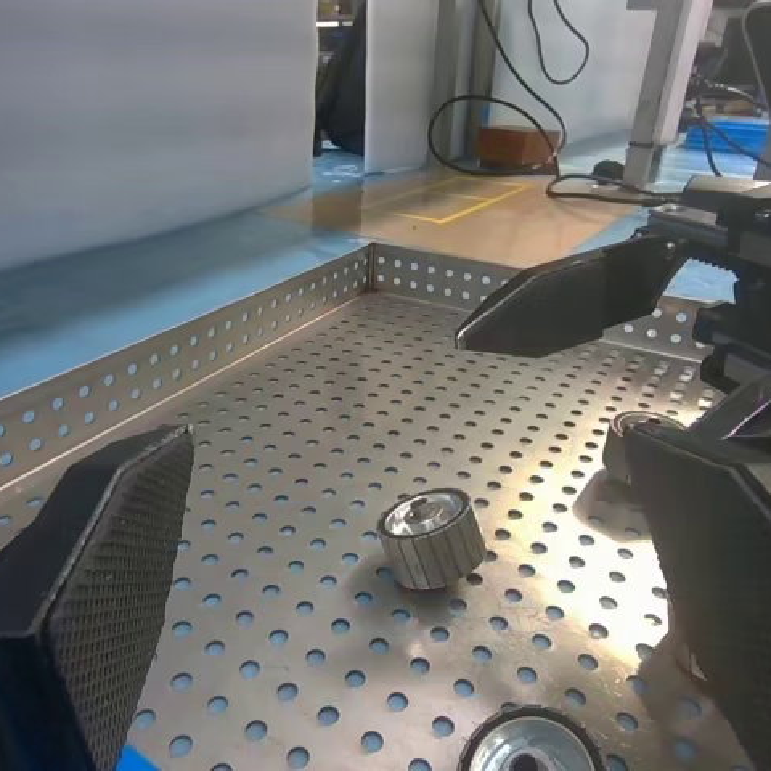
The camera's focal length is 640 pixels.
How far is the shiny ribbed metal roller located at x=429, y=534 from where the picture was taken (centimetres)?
Depth: 20.9 centimetres.
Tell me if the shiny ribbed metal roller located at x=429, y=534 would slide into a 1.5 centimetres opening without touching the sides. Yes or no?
no
